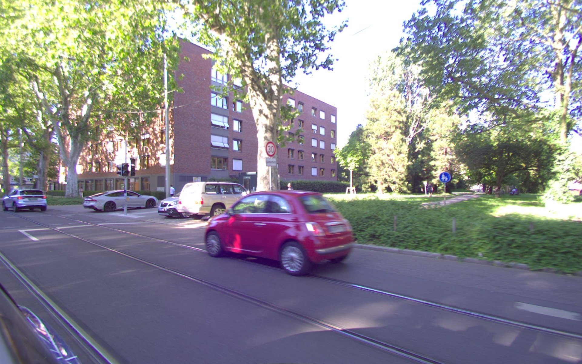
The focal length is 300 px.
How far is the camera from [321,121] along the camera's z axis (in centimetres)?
6763

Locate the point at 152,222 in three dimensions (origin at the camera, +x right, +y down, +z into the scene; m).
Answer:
(-6.38, 1.95, 14.46)

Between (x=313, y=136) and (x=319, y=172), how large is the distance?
25.7ft

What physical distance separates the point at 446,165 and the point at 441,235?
42237 mm

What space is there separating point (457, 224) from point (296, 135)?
9.02 meters

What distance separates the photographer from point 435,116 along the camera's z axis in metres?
46.6

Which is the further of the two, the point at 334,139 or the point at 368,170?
the point at 334,139

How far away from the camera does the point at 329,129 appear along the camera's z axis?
7039 cm

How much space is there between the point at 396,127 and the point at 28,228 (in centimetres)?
3851

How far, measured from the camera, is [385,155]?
40327 millimetres

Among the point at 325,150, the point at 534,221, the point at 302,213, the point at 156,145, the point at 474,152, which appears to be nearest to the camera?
the point at 302,213

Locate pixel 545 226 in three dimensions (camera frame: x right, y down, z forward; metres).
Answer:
(5.58, 0.95, 6.53)

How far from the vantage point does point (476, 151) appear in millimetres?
36518

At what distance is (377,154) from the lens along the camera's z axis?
39.8 meters

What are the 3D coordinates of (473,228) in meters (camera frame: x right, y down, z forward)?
(4.58, 1.13, 7.38)

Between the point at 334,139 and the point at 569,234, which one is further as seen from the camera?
the point at 334,139

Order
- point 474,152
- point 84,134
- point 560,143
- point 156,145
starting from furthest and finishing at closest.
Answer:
point 156,145
point 474,152
point 84,134
point 560,143

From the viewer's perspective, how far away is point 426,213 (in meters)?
9.34

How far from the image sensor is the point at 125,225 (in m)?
12.4

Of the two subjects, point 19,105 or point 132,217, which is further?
point 19,105

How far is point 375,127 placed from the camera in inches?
1576

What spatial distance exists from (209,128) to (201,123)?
1.40m

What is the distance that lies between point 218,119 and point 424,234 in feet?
133
